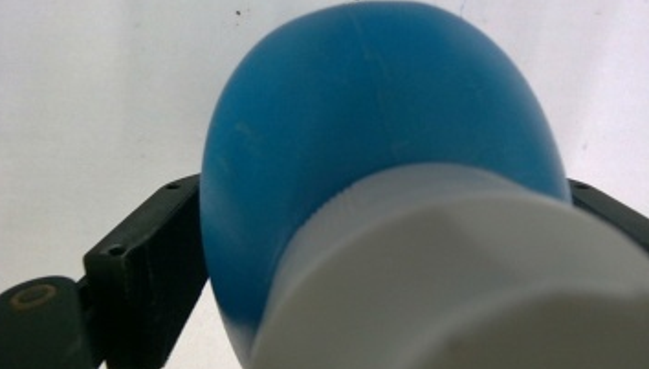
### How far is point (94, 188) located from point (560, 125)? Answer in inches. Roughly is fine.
10 inches

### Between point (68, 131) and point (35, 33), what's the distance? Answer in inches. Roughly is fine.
2 inches

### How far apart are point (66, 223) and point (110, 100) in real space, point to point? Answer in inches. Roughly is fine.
3 inches

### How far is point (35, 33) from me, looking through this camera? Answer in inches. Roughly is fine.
8 inches

